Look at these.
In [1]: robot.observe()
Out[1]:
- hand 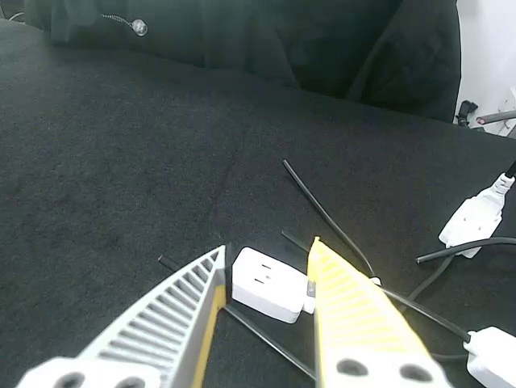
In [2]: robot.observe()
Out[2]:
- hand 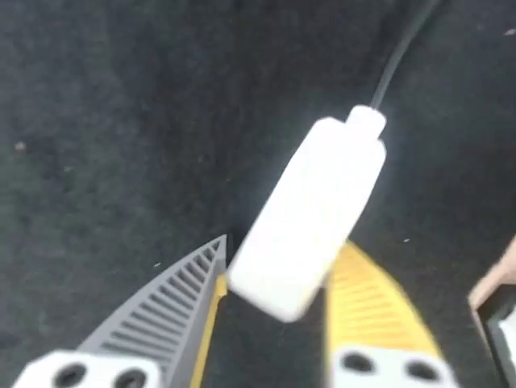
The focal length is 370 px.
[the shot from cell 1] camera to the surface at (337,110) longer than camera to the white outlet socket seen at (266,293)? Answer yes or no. yes
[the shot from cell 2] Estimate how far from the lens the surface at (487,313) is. The surface at (487,313) is at a depth of 12.2 centimeters.
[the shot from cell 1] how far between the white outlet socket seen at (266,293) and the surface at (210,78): The direct distance between the white outlet socket seen at (266,293) and the surface at (210,78) works out to 28.8 centimeters.
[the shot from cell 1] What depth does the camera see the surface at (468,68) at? From where the picture was taken, the surface at (468,68) is about 133.3 centimeters away.
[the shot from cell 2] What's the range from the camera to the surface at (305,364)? From the lens, the surface at (305,364) is about 13.3 centimeters away.
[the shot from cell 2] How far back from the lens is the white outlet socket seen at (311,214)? The picture puts the white outlet socket seen at (311,214) at a depth of 9.9 centimeters.
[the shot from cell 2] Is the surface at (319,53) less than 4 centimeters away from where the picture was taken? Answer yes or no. no
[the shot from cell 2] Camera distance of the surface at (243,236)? The camera is separated from the surface at (243,236) by 12.1 centimeters.
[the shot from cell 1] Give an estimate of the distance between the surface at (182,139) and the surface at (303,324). The 3D distance between the surface at (182,139) and the surface at (303,324) comes to 19.6 centimeters.
